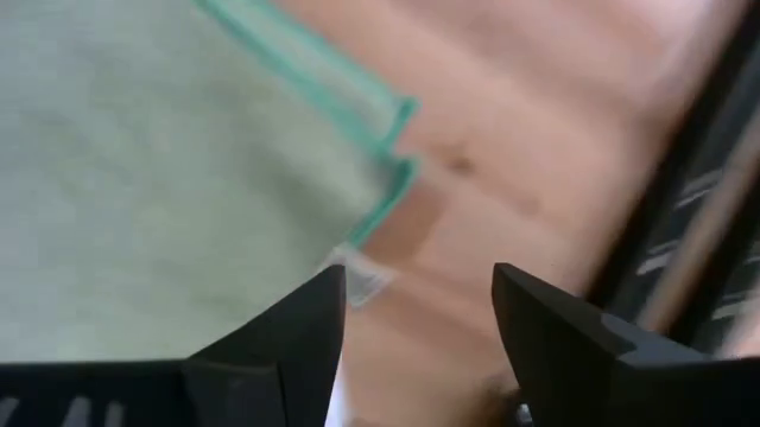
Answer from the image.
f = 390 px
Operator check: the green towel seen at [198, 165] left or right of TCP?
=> left
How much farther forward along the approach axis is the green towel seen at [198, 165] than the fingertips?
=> 5.7cm
